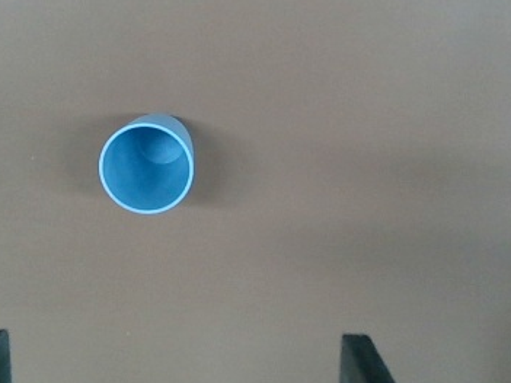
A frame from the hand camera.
The light blue cup at (147, 158) — how far ahead of the fingertips along the approach axis in inches? Roughly is fine.
Close to 16 in.

Does the light blue cup at (147, 158) sit on the left-hand side of the gripper in this picture? (Y/N)
Y

